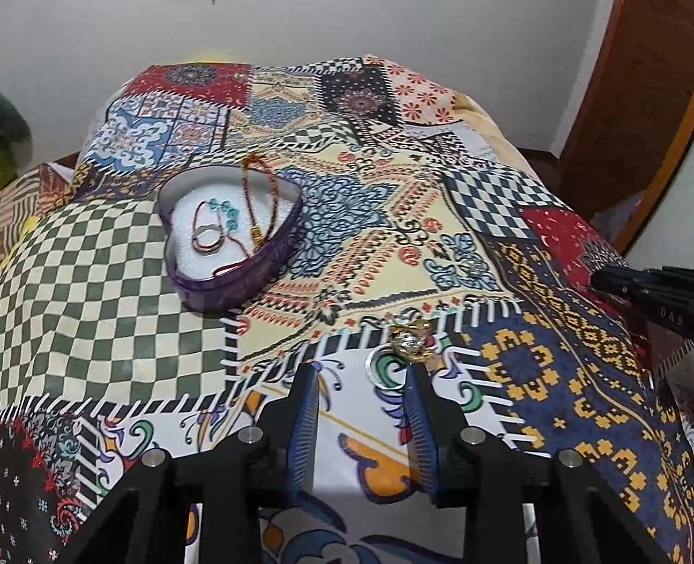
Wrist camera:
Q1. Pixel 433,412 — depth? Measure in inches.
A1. 3.4 inches

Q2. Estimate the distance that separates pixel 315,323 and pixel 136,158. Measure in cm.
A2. 37.6 centimeters

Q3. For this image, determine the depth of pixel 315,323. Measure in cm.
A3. 15.6 centimeters

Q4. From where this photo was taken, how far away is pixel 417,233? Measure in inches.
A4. 8.0 inches

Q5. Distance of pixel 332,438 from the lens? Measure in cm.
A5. 11.2 centimeters

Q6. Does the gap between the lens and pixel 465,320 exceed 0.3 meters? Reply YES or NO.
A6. NO

